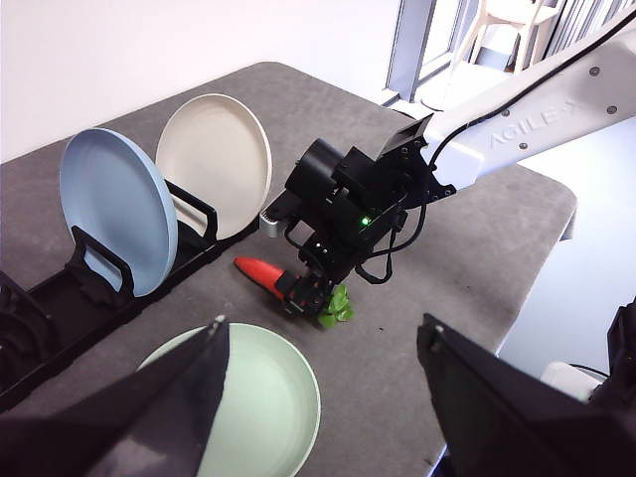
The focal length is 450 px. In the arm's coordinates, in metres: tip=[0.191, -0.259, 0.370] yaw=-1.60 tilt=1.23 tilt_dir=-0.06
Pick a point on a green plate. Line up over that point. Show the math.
Green plate: pixel (248, 398)
Going straight down, the gripper lands: below the image
Offset right in the image ≈ -0.054 m
Offset up in the image ≈ 0.175 m
Image right, in the arm's axes = (cos(yaw), sin(yaw)) = (cos(-1.60), sin(-1.60)) = (-0.029, -1.000)
Image up, in the arm's axes = (-sin(yaw), cos(yaw)) = (1.000, -0.029)
Move = offset right * image right + offset up * image up = -0.054 * (-0.029, -1.000) + 0.175 * (1.000, -0.029) = (0.177, 0.049) m
Target = tip + move = (0.191, -0.259) + (0.177, 0.049) = (0.368, -0.210) m
Distance to move = sqrt(0.177^2 + 0.049^2) = 0.184 m
Lined up already (within 0.02 m)? 0.184 >= 0.02, so no
